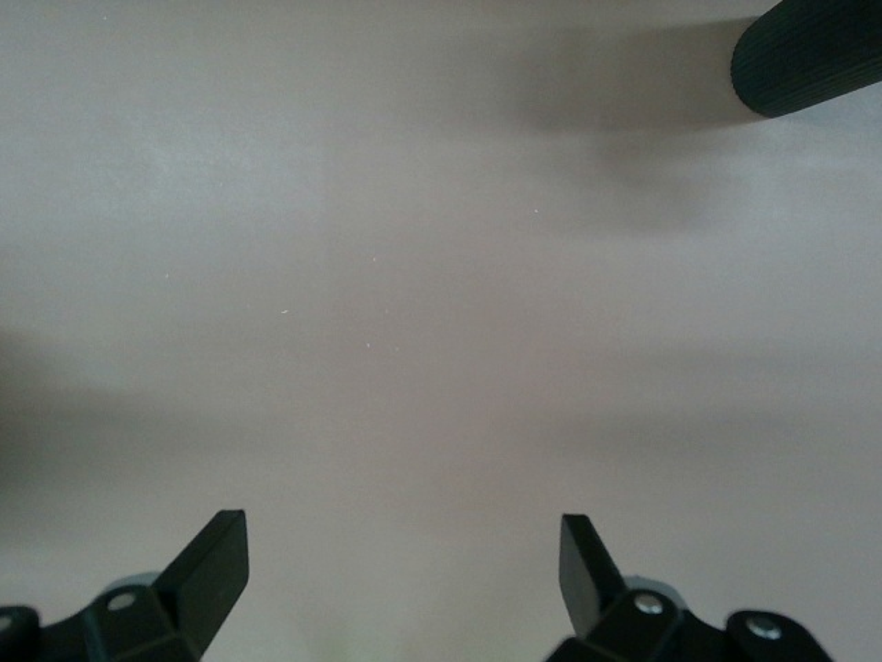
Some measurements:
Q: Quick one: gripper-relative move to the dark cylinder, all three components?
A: 28.3 cm to the right, 24.0 cm up and 25.4 cm forward in the hand's frame.
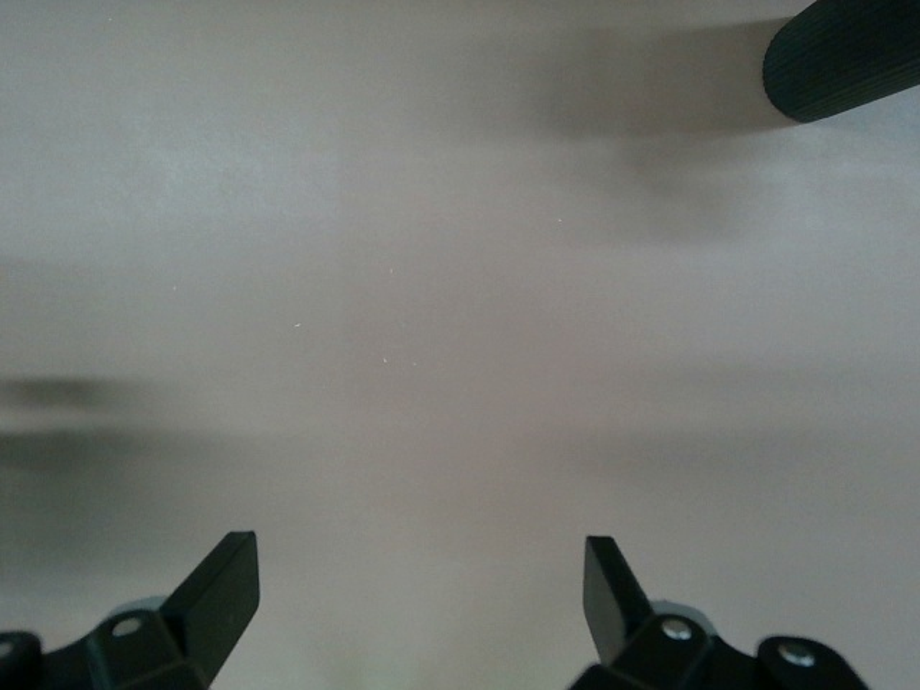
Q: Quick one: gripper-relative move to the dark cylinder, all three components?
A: 28.4 cm to the right, 23.9 cm up and 25.1 cm forward in the hand's frame.
